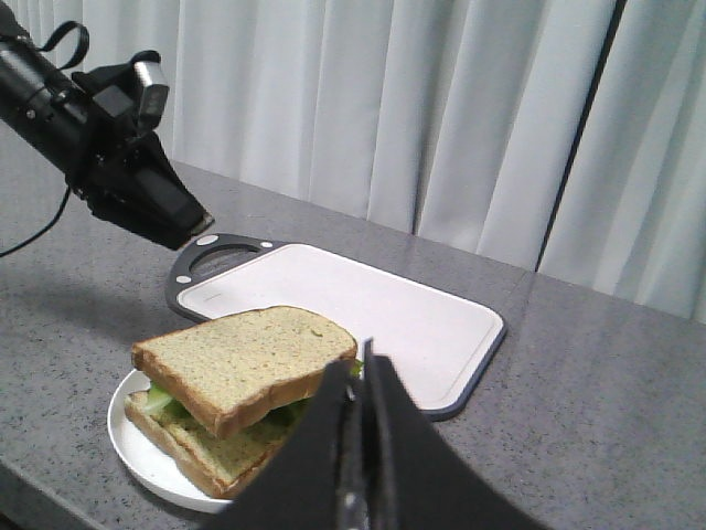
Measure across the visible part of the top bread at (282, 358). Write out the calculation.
Actual size ≈ 13.9 cm
Opposite edges: (169, 393), (353, 338)
Size in pixels = √((353 − 169)² + (393 − 338)²) = 192 px
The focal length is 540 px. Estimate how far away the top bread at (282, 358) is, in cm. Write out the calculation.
Distance from the camera = focal length × actual size / size in pixels = 540 × 13.9 / 192 = 39.1 cm
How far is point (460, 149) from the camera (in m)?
0.80
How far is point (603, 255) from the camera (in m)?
0.76
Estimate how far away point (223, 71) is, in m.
0.95
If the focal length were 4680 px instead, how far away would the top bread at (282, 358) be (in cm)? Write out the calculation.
Distance from the camera = focal length × actual size / size in pixels = 4680 × 13.9 / 192 = 338.8 cm
